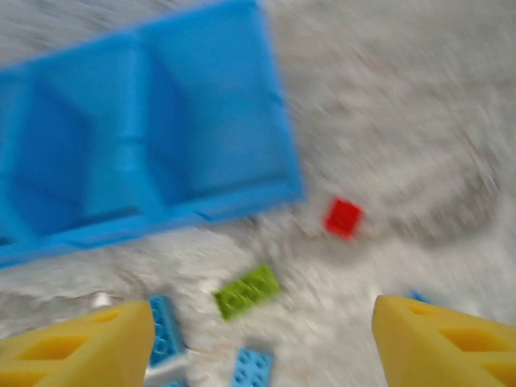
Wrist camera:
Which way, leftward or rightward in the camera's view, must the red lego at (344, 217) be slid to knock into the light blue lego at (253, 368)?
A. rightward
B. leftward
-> B
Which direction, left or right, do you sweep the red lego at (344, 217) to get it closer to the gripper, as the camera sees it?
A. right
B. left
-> B
